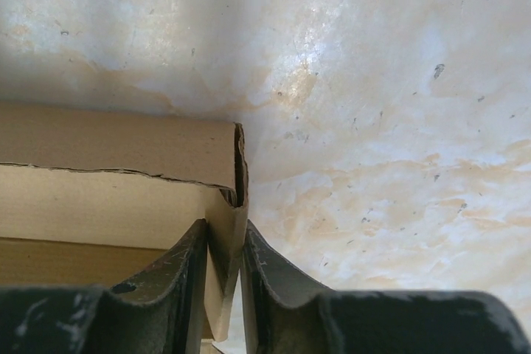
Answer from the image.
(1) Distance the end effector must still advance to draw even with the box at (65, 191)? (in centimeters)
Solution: approximately 2.0 centimeters
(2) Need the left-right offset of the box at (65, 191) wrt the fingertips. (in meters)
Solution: 0.081 meters to the left
